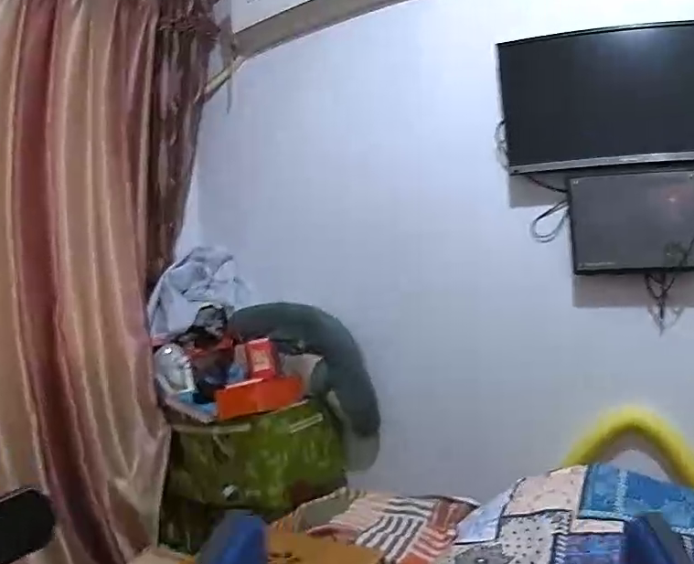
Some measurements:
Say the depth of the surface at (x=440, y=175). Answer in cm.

about 184.3 centimetres

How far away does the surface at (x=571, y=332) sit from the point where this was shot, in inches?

about 63.4 inches

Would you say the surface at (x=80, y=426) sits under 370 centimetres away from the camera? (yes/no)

yes

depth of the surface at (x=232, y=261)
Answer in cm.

about 229.4 centimetres

